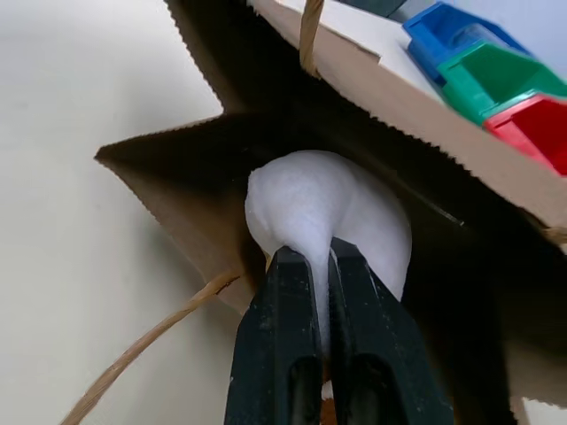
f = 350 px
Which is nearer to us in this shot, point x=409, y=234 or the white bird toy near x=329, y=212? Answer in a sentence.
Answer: In this photo, of point x=409, y=234 and the white bird toy near x=329, y=212, the one closer to the camera is the white bird toy near x=329, y=212.
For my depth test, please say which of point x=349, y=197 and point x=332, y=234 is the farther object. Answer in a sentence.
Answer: Depth comparison of point x=349, y=197 and point x=332, y=234: the farther is point x=349, y=197.
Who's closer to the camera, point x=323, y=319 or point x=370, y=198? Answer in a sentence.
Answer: In this photo, of point x=323, y=319 and point x=370, y=198, the one closer to the camera is point x=323, y=319.
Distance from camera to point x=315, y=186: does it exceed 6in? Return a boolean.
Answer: False
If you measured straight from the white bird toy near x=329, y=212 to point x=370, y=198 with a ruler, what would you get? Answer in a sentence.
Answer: The white bird toy near x=329, y=212 and point x=370, y=198 sit about 1.2in from each other.
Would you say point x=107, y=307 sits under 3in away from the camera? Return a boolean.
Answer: False
